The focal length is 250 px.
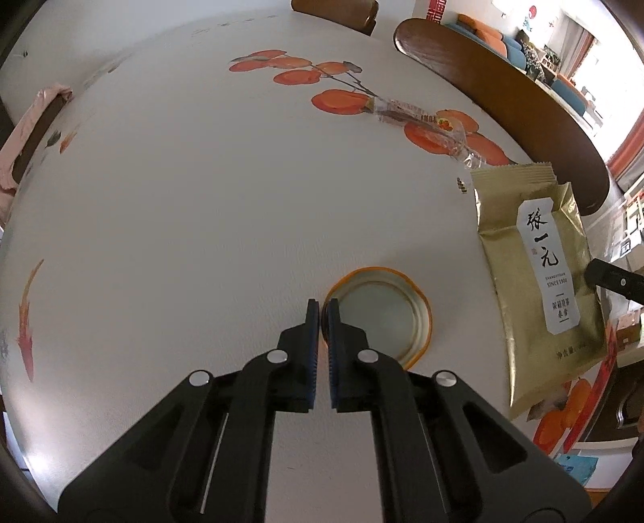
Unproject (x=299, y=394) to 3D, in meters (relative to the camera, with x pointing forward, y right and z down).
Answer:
(0.065, -0.007, 0.042)

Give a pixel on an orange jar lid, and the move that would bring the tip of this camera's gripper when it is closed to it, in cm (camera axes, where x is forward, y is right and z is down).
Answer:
[378,314], offset (-0.2, 3.0, -0.1)

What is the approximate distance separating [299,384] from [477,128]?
1.033 ft

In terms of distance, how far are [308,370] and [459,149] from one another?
0.230 meters

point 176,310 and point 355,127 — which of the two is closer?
point 176,310

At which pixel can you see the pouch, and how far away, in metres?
(535, 278), 0.127 metres

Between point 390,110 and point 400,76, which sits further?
point 400,76

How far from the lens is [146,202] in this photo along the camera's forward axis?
0.150 metres

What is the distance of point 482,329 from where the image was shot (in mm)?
127

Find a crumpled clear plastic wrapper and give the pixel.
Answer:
(426,121)

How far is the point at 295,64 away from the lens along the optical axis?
26.1 centimetres

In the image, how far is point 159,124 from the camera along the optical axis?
19.5 centimetres

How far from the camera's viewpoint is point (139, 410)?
90 mm

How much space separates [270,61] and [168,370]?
36.7cm

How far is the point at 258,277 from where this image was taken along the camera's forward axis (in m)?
0.133

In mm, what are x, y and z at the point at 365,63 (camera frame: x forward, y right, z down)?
(279, 61, -273)

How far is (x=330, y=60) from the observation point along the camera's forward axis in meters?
0.274

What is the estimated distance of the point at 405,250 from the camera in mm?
147

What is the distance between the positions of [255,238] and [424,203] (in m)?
0.117

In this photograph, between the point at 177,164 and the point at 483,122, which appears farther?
the point at 483,122
